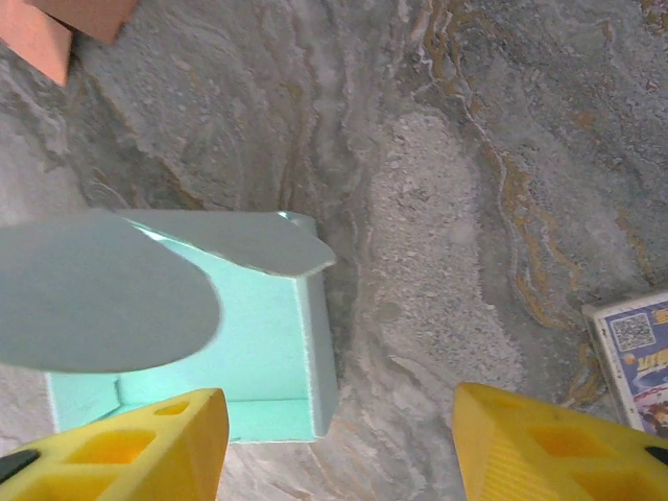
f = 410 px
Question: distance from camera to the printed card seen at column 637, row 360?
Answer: In this image, the depth of the printed card seen at column 637, row 360 is roughly 6.8 inches.

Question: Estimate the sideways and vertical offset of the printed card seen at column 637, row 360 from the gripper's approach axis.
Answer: The in-plane displacement from the gripper axis to the printed card seen at column 637, row 360 amounts to 5.0 inches right and 1.7 inches down.

